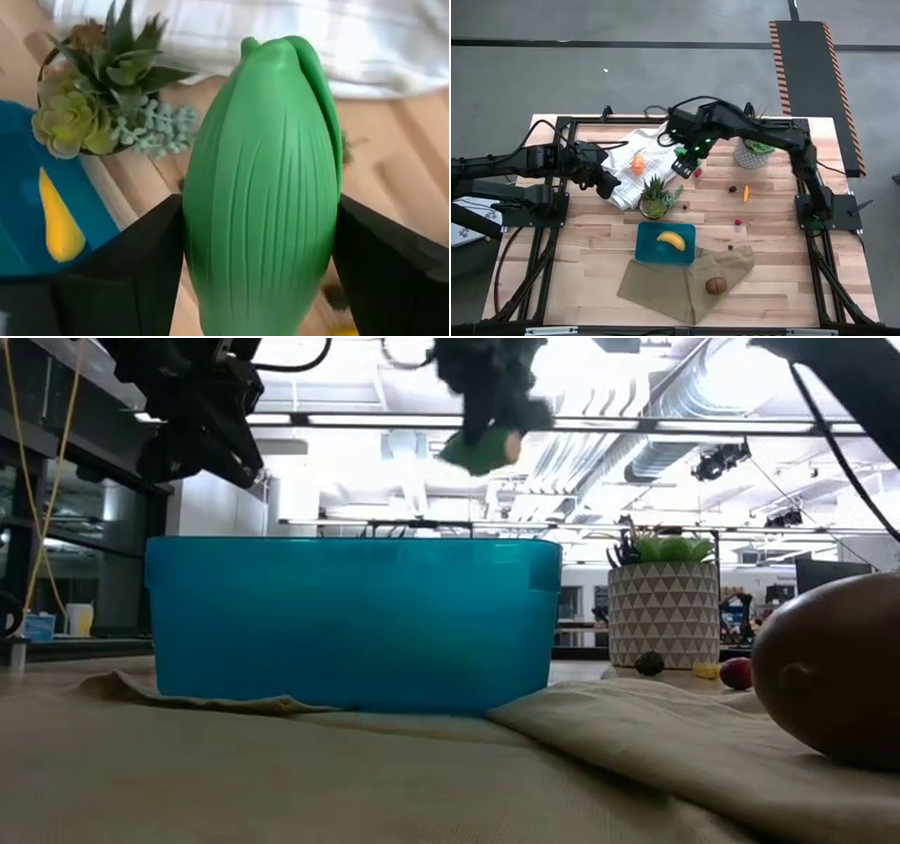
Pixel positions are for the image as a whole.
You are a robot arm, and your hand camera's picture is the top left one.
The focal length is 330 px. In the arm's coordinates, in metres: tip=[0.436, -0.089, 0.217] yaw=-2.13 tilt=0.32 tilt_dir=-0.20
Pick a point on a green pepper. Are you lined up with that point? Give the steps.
Green pepper: pixel (263, 182)
Going straight down, the gripper lands at: (261, 209)
Gap right in the picture ≈ 0.001 m
Gap up in the picture ≈ 0.014 m
Picture right, in the arm's axes = (cos(yaw), sin(yaw)) = (cos(-2.13), sin(-2.13)) = (-0.531, -0.848)
Picture up, in the arm's axes = (-sin(yaw), cos(yaw)) = (0.848, -0.531)
Move = gap right · picture right + gap up · picture up = 0.001 · (-0.531, -0.848) + 0.014 · (0.848, -0.531) = (0.011, -0.008) m
Goal = tip + move = (0.436, -0.089) + (0.011, -0.008) = (0.447, -0.097) m
Length of the move = √(0.011² + (-0.008)²) = 0.014 m
Lined up (within 0.02 m)? 0.014 < 0.02, so yes
